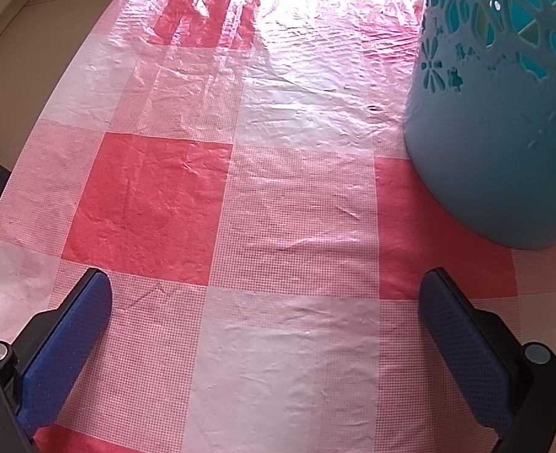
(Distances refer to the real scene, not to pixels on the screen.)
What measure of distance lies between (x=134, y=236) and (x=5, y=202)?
58mm

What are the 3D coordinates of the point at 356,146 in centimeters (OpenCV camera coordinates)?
(3.0, -3.0, 14.0)

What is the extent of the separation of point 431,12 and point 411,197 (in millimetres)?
65

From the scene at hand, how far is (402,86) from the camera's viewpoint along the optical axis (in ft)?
0.510

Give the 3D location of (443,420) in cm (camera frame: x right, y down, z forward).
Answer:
(5.0, 6.1, 9.7)

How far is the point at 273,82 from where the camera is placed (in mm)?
154

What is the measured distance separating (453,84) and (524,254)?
0.239 feet

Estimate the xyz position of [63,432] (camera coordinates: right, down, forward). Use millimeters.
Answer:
(-64, 67, 91)

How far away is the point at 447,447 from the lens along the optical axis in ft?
0.306

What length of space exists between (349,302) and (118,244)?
0.254 ft

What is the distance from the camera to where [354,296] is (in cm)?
11.6

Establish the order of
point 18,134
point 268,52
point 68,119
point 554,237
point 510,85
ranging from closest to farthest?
point 510,85, point 554,237, point 68,119, point 268,52, point 18,134

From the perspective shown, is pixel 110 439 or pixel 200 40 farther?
pixel 200 40

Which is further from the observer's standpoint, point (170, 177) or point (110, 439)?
point (170, 177)

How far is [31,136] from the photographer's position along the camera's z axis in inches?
5.19

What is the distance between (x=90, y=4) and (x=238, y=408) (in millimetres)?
1209

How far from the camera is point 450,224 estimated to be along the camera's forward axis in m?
0.126

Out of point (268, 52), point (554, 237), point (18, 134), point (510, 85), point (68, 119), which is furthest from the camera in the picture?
point (18, 134)

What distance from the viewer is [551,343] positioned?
0.105 meters

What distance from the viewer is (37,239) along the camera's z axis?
11.7 cm

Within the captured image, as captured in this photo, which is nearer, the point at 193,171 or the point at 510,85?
the point at 510,85

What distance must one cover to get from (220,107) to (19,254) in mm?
98

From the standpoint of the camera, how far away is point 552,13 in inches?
2.04
